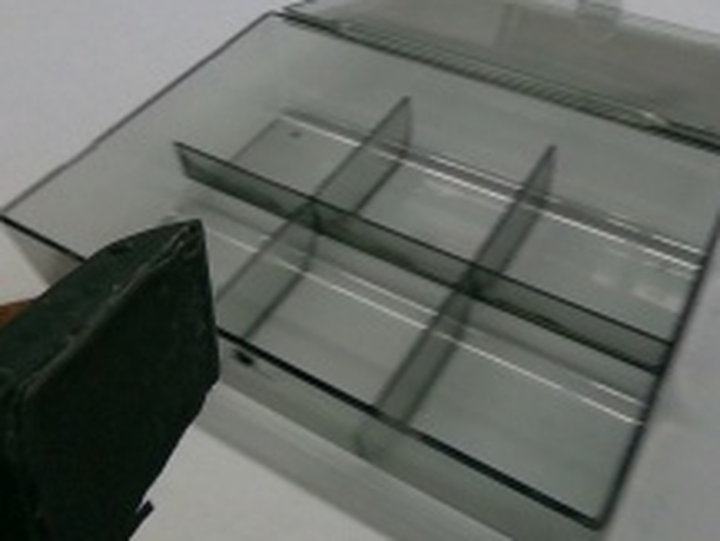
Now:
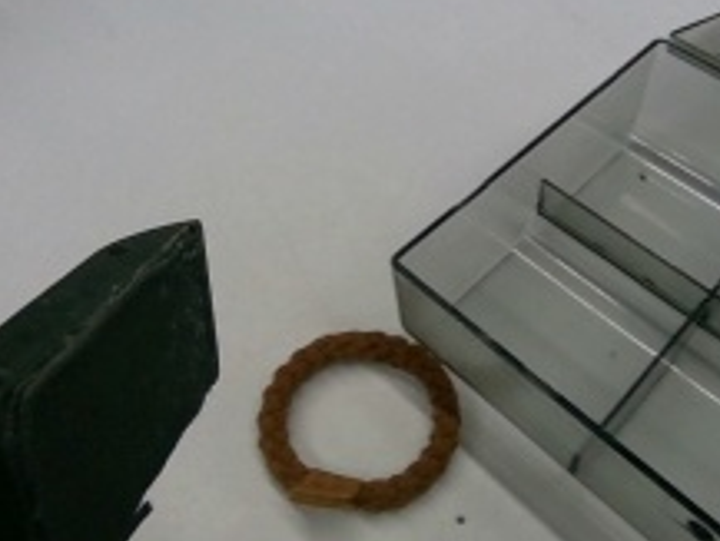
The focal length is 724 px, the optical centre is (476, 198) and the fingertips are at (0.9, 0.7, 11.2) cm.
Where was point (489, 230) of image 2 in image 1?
[131, 192]
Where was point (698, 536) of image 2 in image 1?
[241, 360]
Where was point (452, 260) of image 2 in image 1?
[89, 219]
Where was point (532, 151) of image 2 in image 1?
[146, 111]
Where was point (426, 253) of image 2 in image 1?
[44, 210]
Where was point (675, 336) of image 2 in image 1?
[311, 251]
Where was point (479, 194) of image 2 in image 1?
[92, 152]
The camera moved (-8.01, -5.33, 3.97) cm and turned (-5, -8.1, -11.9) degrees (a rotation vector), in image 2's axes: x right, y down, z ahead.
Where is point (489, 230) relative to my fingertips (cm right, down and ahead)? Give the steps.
Match in image 1: (131, 192)
Lens distortion: small
Without the rotation = (131, 192) rotated by (5, 8.1, 11.9) degrees = (261, 73)
Shift in x = 261 − 489 = -228 px
Pixels from centre = 261 − 476 = -215 px
Depth = (focal length × move right − pixels from centre × move ahead) ÷ shift = (724 × (-8.01) − (-215) × 3.97) ÷ (-228) = (-5799.24 − (-853.55)) ÷ (-228) = -4945.69 ÷ (-228) = 21.7 cm
Right of the camera = (x − centre x) × depth ÷ focal length = (489 − 476) × 21.7 ÷ 724 = 0.4 cm
Down from the camera = (y − centre y) × depth ÷ focal length = (230 − 198) × 21.7 ÷ 724 = 1.0 cm
Offset = (right, down, depth) − fingertips = (0.4, 1.0, 21.7) − (0.9, 0.7, 11.2) = (-0.5, 0.3, 10.5) cm
Between the fingers? no
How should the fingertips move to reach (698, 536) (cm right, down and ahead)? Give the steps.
Match in image 1: (241, 360)
Lens distortion: small
Without the rotation = (241, 360) rotated by (5, 8.1, 11.9) degrees = (331, 252)
Shift in x = 331 − 698 = -367 px
Pixels from centre = 331 − 476 = -145 px
Depth = (focal length × move right − pixels from centre × move ahead) ÷ shift = (724 × (-8.01) − (-145) × 3.97) ÷ (-367) = (-5799.24 − (-575.65)) ÷ (-367) = -5223.59 ÷ (-367) = 14.2 cm
Right of the camera = (x − centre x) × depth ÷ focal length = (698 − 476) × 14.2 ÷ 724 = 4.4 cm
Down from the camera = (y − centre y) × depth ÷ focal length = (536 − 198) × 14.2 ÷ 724 = 6.6 cm
Offset = (right, down, depth) − fingertips = (4.4, 6.6, 14.2) − (0.9, 0.7, 11.2) = (3.5, 5.9, 3.0) cm
Between the fingers? no
